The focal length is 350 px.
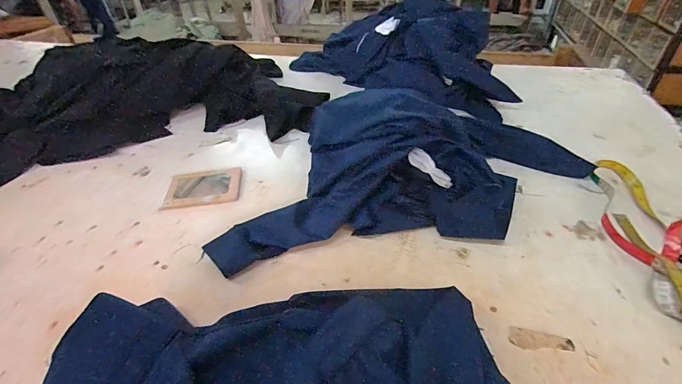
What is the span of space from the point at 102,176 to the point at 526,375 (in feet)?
2.51

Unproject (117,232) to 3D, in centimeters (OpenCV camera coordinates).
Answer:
(-35.8, 6.5, 55.9)

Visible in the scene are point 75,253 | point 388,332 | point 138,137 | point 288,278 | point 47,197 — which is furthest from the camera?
point 138,137

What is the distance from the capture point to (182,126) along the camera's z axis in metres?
0.83

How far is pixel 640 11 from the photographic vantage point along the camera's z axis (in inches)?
74.02

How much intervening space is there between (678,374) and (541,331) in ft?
0.41

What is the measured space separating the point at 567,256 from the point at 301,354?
383mm

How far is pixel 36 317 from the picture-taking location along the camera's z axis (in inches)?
17.64

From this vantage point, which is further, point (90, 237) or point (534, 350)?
point (90, 237)

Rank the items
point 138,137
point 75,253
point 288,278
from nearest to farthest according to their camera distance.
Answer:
point 288,278, point 75,253, point 138,137

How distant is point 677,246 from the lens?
1.554 feet

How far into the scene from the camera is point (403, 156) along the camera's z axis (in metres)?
0.53

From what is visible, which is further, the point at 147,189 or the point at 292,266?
the point at 147,189

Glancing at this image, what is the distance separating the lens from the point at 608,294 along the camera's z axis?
1.410 feet

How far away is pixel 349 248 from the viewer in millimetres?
502

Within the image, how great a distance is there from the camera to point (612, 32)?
84.86 inches

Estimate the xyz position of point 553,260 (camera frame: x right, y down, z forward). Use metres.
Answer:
(0.290, 0.094, 0.476)

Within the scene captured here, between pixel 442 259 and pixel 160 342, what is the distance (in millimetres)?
355

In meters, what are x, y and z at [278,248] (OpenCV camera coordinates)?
(-0.089, 0.081, 0.499)

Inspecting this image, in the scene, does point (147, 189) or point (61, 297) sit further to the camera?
point (147, 189)

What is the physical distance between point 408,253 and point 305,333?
190mm

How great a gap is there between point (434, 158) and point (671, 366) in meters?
0.34

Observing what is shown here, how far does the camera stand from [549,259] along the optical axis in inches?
18.81
